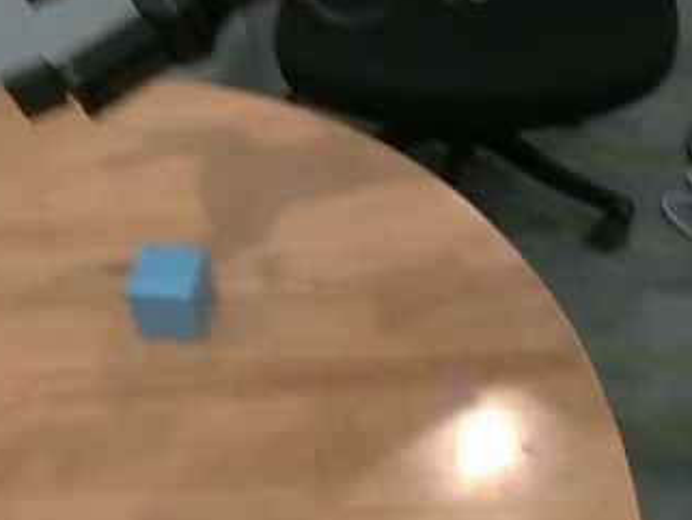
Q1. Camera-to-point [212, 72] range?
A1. approx. 138.4 centimeters

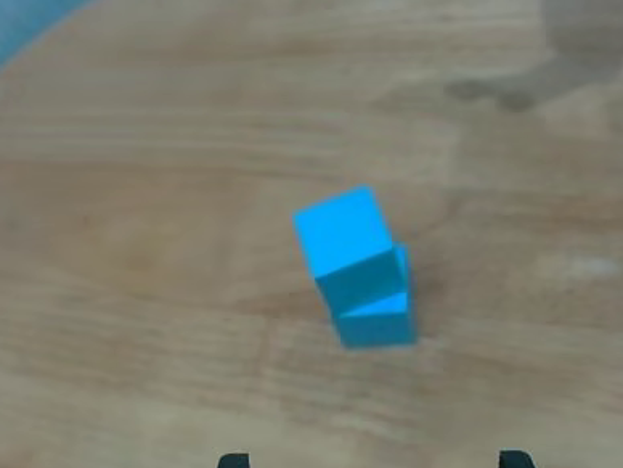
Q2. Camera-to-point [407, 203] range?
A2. approx. 29.6 centimeters

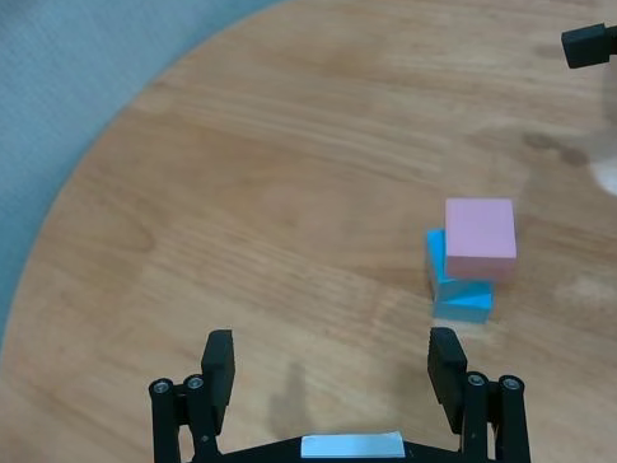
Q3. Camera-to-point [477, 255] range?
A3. approx. 23.4 centimeters

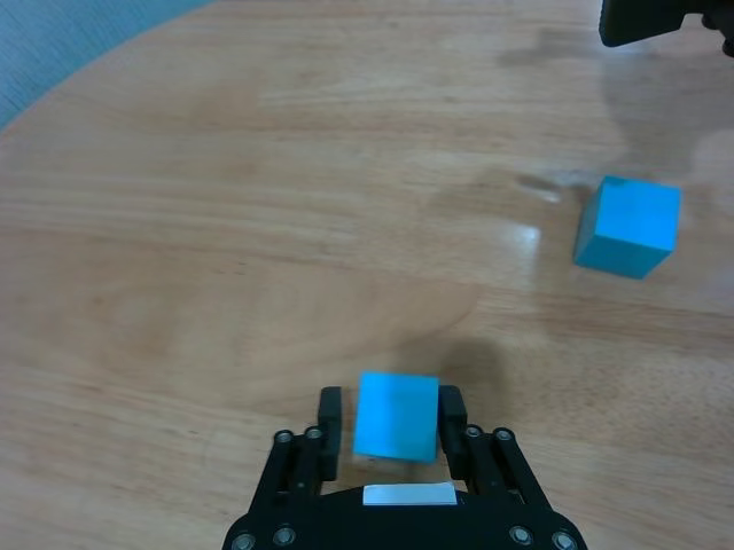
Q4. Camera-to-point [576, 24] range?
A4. approx. 26.6 centimeters

